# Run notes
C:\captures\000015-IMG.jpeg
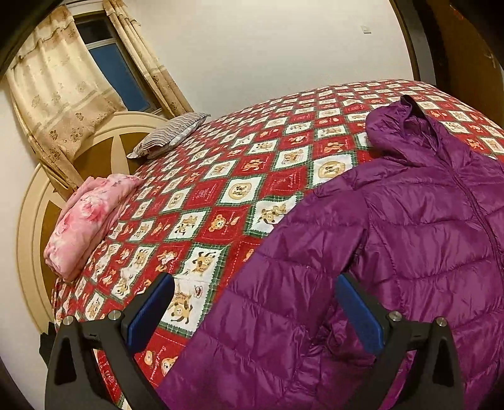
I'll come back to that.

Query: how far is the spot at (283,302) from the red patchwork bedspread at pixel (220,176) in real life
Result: Around 0.36 meters, point to point.
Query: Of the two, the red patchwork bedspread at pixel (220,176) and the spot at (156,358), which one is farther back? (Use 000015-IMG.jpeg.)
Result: The red patchwork bedspread at pixel (220,176) is deeper.
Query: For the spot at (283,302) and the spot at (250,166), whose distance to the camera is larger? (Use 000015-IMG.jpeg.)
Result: The spot at (250,166) is further.
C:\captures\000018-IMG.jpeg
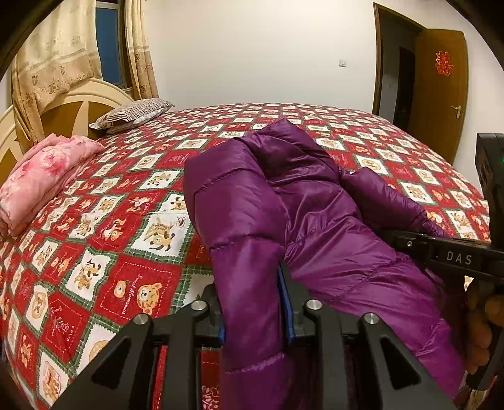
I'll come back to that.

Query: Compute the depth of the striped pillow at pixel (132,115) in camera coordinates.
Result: The camera is 0.88 meters from the striped pillow at pixel (132,115).
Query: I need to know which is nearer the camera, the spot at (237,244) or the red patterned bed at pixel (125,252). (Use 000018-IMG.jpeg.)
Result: I'd say the spot at (237,244).
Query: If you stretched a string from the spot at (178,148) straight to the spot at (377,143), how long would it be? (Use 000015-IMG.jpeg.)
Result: About 1.04 meters.
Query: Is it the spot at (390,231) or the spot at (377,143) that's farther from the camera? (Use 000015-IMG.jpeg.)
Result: Probably the spot at (377,143).
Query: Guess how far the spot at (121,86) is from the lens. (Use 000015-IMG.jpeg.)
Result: Estimated at 1.05 meters.
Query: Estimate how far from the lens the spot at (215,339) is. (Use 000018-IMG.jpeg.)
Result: Close to 0.07 meters.
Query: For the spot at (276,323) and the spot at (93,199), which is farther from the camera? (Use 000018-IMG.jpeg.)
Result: The more distant is the spot at (93,199).
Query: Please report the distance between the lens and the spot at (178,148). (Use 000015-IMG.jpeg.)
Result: About 1.02 meters from the camera.
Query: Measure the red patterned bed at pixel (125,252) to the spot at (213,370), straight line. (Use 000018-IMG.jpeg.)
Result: Just about 0.18 meters.
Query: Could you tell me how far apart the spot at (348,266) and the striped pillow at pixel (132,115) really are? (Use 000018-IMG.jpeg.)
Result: Straight line: 1.28 meters.
